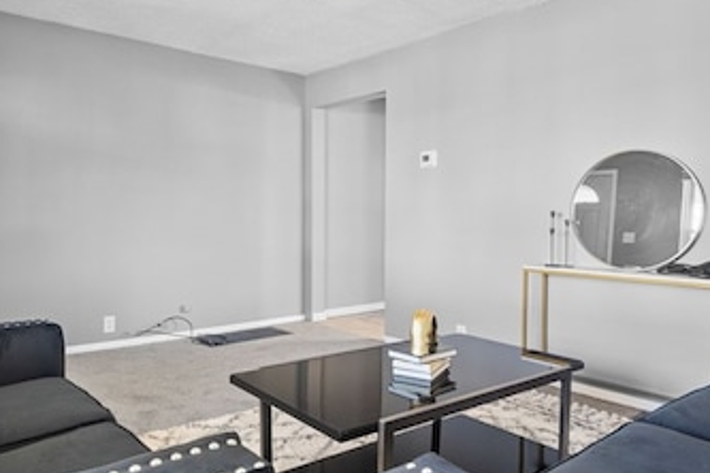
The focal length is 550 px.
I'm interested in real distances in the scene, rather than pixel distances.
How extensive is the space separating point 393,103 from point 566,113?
149cm

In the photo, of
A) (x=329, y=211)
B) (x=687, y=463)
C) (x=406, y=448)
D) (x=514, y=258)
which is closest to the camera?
(x=687, y=463)

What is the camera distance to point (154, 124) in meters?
4.32

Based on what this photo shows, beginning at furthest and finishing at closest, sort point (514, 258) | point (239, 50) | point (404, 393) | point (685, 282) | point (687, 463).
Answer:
1. point (239, 50)
2. point (514, 258)
3. point (685, 282)
4. point (404, 393)
5. point (687, 463)

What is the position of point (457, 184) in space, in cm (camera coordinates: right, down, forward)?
(74, -39, 407)

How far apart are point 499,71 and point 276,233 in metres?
2.48

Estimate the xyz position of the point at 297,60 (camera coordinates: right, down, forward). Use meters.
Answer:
(-0.52, -1.56, 4.77)

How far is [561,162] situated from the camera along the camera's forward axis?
3474mm

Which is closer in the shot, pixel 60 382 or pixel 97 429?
pixel 97 429

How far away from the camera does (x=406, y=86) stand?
4.40 m

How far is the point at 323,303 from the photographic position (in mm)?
5447

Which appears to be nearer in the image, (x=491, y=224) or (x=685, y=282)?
(x=685, y=282)

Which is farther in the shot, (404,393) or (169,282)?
(169,282)

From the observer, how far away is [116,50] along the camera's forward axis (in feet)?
13.3

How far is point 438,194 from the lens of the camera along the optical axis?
4216 millimetres

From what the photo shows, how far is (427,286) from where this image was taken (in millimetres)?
4297

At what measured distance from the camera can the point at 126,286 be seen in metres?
4.22

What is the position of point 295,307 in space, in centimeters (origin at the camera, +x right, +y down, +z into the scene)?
(-59, 68, 530)

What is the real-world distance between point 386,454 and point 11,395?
1151 millimetres

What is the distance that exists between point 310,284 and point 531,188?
2.45m

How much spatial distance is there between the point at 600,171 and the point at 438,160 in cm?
123

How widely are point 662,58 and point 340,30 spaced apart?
2117 mm

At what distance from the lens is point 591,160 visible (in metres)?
3.34
